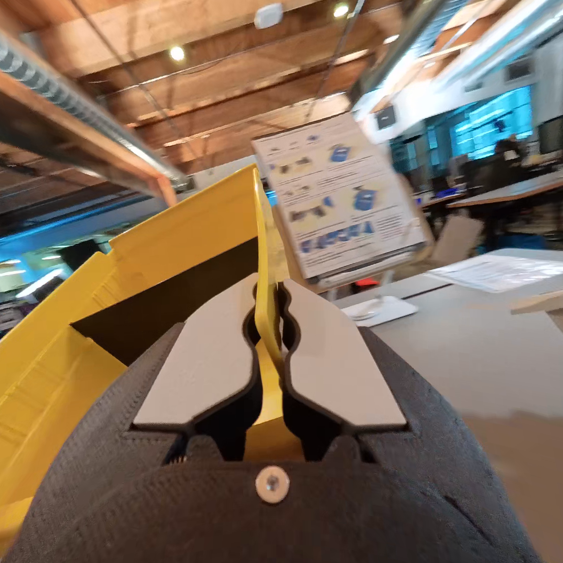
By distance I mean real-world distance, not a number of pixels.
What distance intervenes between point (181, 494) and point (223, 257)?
0.19 metres

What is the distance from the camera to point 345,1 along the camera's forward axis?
363.6 centimetres

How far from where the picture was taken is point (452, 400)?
36.1 centimetres

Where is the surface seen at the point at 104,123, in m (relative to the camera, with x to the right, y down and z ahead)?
(-2.046, -1.806, 3.266)

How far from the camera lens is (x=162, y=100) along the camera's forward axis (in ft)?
13.47

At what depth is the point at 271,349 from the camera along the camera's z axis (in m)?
0.10

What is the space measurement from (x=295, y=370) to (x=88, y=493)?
0.05m

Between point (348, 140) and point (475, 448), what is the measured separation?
0.80m

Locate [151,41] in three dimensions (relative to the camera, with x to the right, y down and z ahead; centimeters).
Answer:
(-131.8, -239.1, 290.3)

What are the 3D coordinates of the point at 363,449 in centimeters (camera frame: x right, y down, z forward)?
(1.8, 3.7, 5.9)

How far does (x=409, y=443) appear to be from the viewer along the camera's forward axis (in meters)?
0.06

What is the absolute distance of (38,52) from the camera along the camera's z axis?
9.172ft

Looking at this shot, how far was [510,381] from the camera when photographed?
36.4 centimetres

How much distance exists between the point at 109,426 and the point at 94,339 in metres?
0.23

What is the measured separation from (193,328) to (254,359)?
0.084 feet

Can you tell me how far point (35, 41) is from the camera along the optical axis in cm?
277.9

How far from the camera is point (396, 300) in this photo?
0.75 metres

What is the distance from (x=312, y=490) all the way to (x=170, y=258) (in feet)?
1.13
